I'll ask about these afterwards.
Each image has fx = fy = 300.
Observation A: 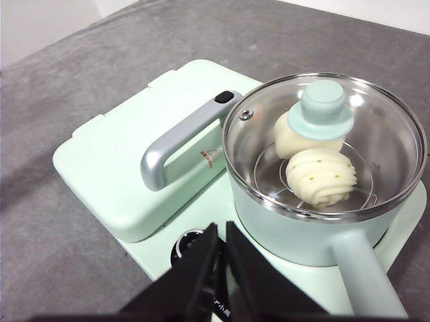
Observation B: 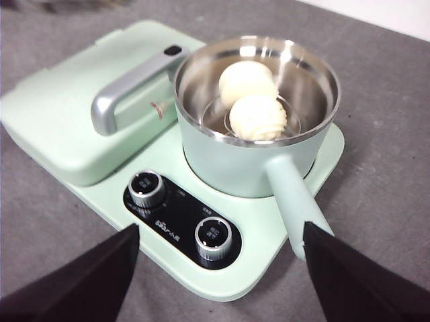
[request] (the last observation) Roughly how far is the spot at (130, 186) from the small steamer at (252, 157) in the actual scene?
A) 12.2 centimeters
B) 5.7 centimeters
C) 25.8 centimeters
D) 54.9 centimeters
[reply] A)
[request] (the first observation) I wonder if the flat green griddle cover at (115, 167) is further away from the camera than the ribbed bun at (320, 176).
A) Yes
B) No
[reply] A)
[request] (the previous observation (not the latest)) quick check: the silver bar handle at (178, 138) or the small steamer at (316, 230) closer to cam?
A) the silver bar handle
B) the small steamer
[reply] B)
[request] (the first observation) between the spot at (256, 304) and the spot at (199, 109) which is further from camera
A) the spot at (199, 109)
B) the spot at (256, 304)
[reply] A)
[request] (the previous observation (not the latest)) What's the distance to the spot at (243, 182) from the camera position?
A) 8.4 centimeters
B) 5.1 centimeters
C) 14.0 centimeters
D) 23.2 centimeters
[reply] D)
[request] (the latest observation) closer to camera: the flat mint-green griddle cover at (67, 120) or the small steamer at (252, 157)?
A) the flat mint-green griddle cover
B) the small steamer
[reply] B)
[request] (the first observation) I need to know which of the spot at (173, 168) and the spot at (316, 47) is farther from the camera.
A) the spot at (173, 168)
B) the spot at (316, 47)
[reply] B)
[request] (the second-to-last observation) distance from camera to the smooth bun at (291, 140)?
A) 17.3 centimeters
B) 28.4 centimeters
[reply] B)
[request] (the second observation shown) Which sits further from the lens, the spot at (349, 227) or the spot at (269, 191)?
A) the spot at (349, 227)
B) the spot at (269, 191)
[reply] A)
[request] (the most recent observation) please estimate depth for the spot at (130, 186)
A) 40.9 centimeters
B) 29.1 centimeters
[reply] B)
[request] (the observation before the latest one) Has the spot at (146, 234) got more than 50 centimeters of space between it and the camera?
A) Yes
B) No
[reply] B)
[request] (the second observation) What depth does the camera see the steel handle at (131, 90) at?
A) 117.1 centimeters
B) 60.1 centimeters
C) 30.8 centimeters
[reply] C)
